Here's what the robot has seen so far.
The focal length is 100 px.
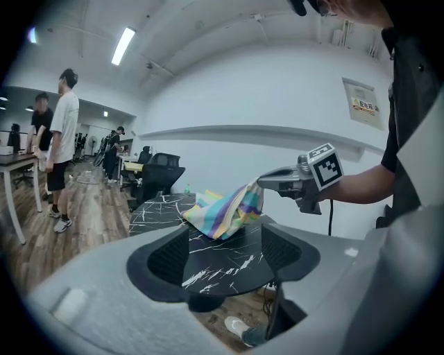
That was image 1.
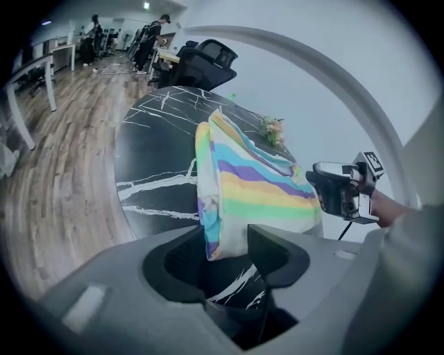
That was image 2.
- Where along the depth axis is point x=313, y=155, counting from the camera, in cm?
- About 71.9 centimetres.
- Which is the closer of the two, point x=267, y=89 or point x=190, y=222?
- Point x=190, y=222.
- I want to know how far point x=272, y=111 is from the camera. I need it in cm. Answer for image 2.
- About 87.0 centimetres.
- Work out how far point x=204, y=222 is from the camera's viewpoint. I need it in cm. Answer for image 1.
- About 37.1 centimetres.
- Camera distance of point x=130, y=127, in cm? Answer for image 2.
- About 11.9 centimetres.
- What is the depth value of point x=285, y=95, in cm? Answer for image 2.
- About 74.4 centimetres.
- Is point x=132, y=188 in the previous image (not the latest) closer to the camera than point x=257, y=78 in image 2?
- Nope.
